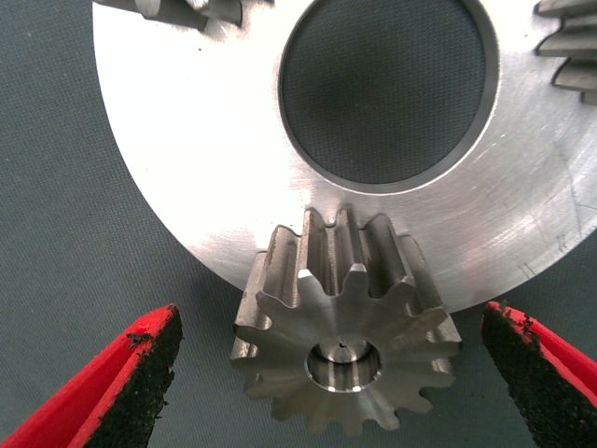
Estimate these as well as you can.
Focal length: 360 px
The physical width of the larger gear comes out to 0.048 m.
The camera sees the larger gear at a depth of 0.078 m.
